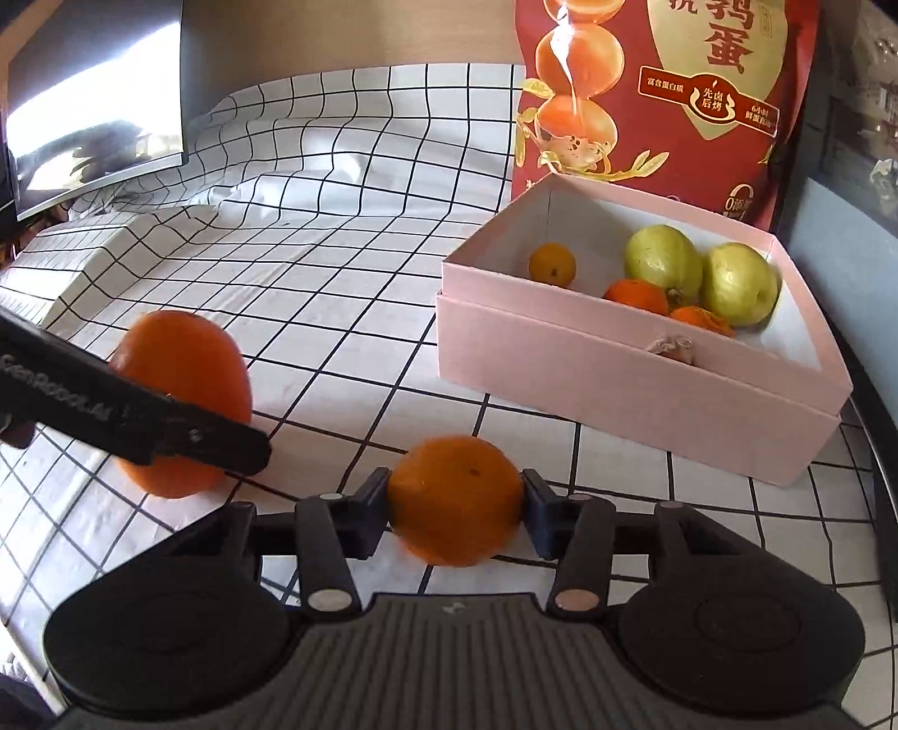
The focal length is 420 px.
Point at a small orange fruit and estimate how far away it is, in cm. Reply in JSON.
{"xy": [453, 492], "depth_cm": 11.5}
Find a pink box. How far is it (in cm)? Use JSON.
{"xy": [759, 401], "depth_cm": 14.2}
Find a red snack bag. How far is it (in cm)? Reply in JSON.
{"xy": [678, 100], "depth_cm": 23.4}
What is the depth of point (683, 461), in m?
0.18
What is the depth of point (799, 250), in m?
0.26
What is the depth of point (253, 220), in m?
0.42
